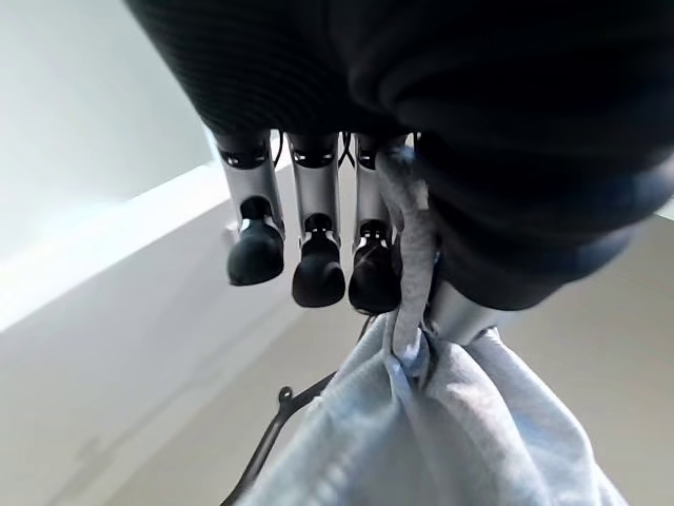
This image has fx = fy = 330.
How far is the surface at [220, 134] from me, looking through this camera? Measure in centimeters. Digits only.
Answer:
9.7
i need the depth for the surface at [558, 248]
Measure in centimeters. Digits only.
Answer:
6.4
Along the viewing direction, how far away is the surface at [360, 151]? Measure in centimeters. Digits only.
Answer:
10.6
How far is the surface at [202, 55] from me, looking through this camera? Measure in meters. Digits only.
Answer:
0.066
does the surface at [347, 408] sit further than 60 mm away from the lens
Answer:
yes
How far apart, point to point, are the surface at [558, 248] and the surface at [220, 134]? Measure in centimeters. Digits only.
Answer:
9.2
